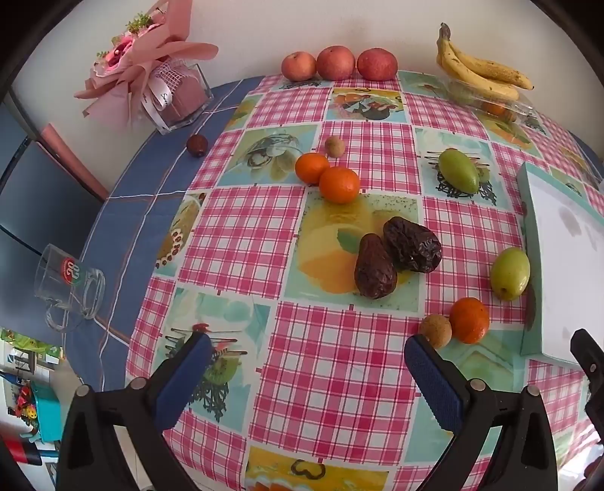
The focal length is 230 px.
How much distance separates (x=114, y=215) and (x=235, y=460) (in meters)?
0.430

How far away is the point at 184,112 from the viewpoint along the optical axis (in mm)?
353

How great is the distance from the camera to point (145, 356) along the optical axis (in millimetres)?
196

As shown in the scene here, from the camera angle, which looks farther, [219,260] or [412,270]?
[219,260]

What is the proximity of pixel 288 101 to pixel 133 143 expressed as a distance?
41.5cm

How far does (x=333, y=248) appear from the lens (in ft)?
0.676

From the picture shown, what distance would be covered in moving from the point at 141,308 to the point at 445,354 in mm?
318

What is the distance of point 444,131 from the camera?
0.771ft

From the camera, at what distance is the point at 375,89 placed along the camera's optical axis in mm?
304

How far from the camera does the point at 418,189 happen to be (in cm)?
21.4

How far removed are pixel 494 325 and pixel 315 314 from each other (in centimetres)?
16.3

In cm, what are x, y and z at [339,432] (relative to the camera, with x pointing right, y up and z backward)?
(2.5, -12.7, -14.2)

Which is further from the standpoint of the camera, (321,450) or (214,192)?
(214,192)

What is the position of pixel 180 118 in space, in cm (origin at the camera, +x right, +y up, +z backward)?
(-26.5, 31.1, -36.2)

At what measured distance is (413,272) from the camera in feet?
0.602

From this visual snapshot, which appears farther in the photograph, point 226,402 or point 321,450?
point 226,402

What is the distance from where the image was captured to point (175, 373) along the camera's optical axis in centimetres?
7.0

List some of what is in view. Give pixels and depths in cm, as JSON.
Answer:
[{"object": "worktop", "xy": [339, 377], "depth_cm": 16.2}]
